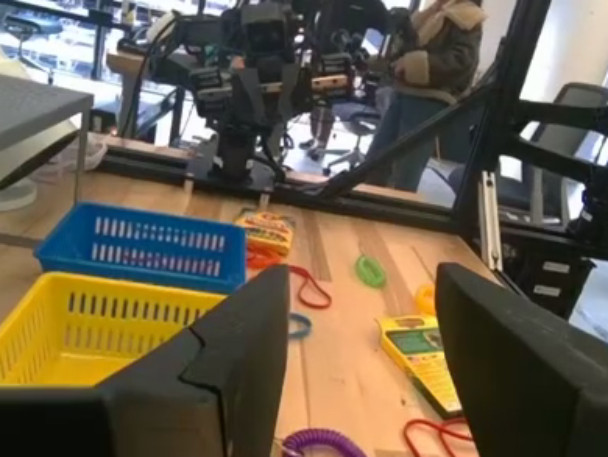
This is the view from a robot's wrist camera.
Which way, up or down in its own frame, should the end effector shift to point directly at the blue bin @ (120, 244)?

down

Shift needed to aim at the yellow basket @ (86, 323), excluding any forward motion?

6.8 in to the left and 5.7 in down

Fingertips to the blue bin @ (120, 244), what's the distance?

about 16.0 in

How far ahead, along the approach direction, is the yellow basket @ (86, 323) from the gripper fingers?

about 7.8 in

